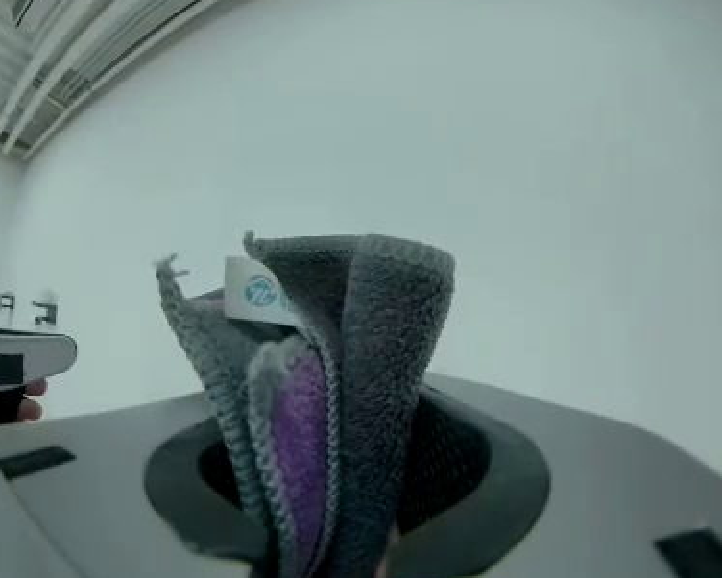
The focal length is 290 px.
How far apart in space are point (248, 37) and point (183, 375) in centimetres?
118.5

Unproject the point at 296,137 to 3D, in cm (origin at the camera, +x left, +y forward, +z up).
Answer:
(16.5, 65.1, 37.8)

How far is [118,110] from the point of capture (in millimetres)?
1065

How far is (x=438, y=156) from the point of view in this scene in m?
0.532

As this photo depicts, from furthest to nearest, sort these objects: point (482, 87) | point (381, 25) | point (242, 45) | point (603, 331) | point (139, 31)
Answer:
point (139, 31), point (242, 45), point (381, 25), point (482, 87), point (603, 331)

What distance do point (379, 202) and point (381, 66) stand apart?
0.392 m

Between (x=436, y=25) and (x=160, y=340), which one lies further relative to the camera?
(x=160, y=340)

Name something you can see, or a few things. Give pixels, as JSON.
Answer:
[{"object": "cloth", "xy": [361, 317]}]

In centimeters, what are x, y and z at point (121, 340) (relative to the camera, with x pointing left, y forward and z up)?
(74.9, 77.5, -19.6)

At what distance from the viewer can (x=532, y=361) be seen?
0.451m

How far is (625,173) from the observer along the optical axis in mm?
408

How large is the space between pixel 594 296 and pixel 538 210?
18.0 cm

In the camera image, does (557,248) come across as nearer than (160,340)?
Yes

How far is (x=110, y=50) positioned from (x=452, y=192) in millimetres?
2168

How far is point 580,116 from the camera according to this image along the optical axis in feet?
1.441

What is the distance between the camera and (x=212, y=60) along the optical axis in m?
0.850

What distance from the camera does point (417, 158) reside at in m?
0.546

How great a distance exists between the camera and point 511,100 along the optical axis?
48.9cm
